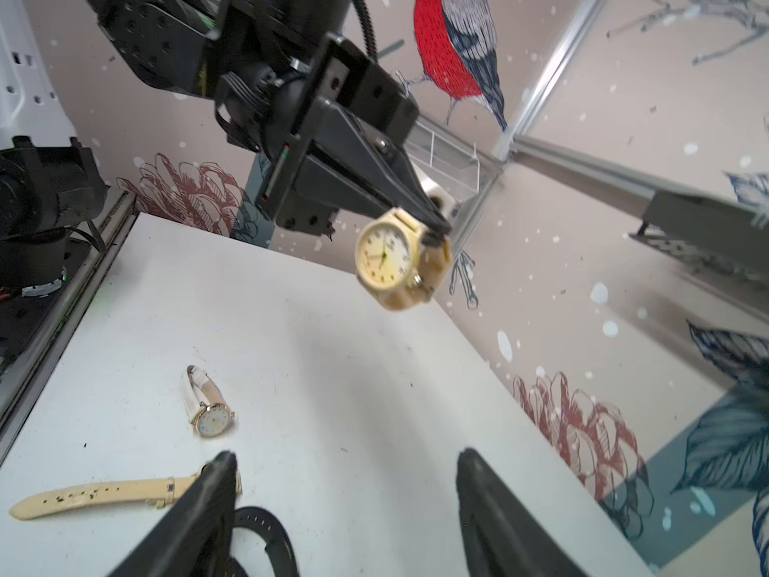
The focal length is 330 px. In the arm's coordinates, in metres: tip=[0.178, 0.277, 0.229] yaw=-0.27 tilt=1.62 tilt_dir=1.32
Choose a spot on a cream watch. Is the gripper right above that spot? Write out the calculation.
Cream watch: pixel (395, 261)
Where the gripper would land: below the picture
Offset right in the picture: about 0.006 m
Offset up in the picture: about 0.079 m
Picture right, in the arm's axes = (cos(yaw), sin(yaw)) = (cos(-0.27), sin(-0.27)) = (0.964, -0.267)
Picture up, in the arm's axes = (-sin(yaw), cos(yaw)) = (0.267, 0.964)
Move = offset right * picture right + offset up * picture up = 0.006 * (0.964, -0.267) + 0.079 * (0.267, 0.964) = (0.027, 0.075) m
Target = tip + move = (0.178, 0.277) + (0.027, 0.075) = (0.205, 0.352) m
Length of the move = sqrt(0.027^2 + 0.075^2) = 0.080 m
Lined up (within 0.02 m)? 0.080 >= 0.02, so no
